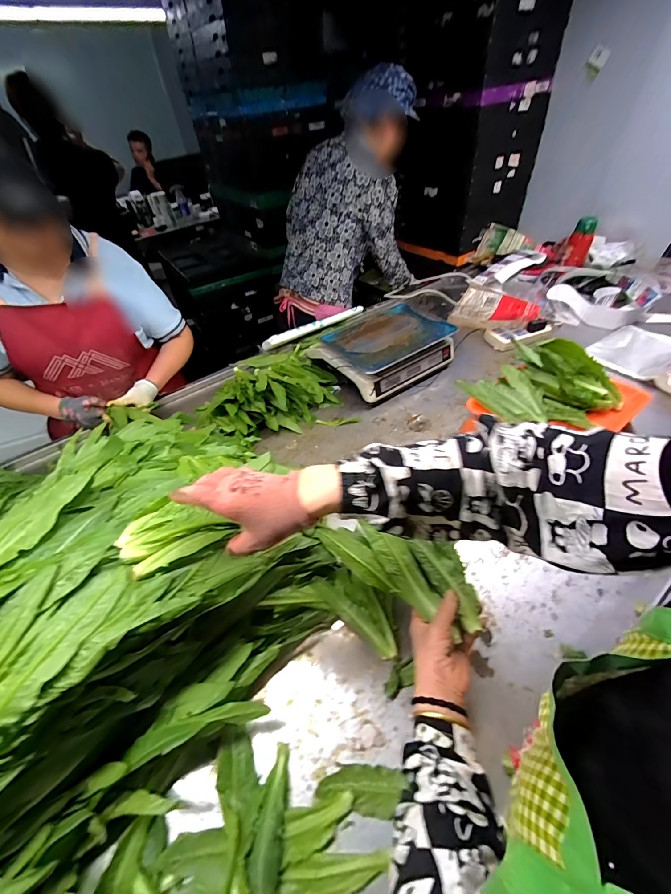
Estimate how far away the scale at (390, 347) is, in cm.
98.7
